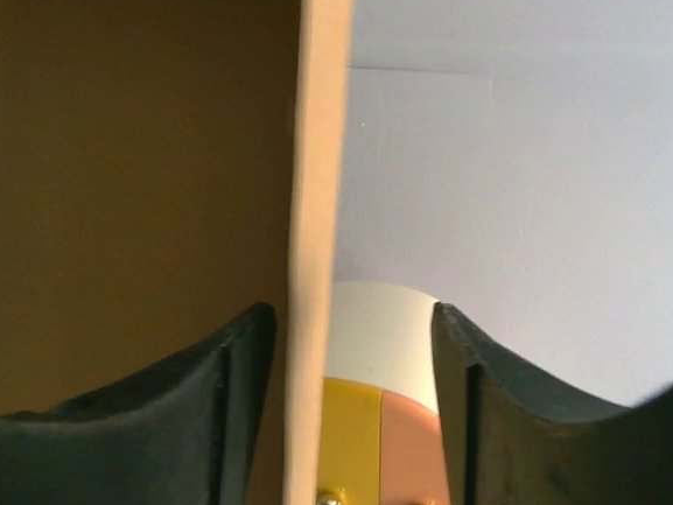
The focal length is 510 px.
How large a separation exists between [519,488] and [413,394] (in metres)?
0.319

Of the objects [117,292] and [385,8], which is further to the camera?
[385,8]

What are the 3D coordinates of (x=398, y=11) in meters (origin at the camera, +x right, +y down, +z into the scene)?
(0.068, -0.263, 0.546)

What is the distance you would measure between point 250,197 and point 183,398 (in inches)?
4.49

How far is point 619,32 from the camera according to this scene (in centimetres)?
48.6

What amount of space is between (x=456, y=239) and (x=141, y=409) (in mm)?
516

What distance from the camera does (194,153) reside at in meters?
0.190

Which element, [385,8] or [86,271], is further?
[385,8]

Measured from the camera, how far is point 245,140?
7.35 inches

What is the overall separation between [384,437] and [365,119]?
35.0 cm

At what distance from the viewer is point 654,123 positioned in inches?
19.20

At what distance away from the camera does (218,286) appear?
0.621 feet

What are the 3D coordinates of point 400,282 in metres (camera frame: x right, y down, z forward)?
(0.075, 0.035, 0.585)

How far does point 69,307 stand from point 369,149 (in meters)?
0.423

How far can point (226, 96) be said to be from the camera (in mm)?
187

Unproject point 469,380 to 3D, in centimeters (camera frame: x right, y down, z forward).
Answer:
(2.3, 2.2, 8.6)

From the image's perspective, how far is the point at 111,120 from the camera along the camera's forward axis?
19.5cm

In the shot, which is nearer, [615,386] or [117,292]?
[117,292]

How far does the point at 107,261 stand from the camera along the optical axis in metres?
0.197

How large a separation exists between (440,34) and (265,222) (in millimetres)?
437

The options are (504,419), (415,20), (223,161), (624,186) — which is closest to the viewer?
(504,419)

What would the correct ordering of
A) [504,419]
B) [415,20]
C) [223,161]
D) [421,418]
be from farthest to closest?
[415,20]
[421,418]
[223,161]
[504,419]

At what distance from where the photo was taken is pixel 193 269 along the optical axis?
19.1 cm
